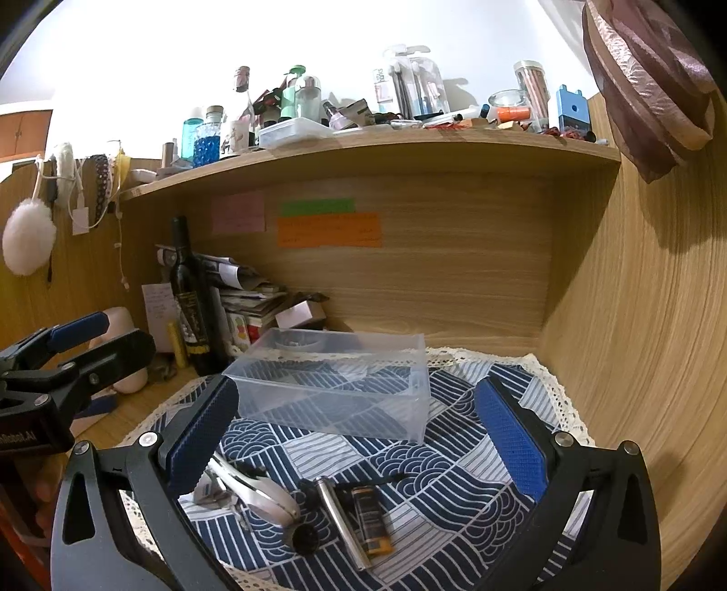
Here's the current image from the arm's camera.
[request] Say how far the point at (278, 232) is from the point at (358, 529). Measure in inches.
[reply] 20.1
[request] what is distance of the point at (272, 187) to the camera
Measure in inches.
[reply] 20.0
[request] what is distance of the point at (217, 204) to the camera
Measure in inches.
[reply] 21.6
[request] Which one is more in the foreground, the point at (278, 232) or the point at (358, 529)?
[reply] point at (358, 529)
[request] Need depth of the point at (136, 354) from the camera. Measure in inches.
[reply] 3.8
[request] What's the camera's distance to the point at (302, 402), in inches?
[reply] 12.2
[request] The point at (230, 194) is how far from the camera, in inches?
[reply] 20.9
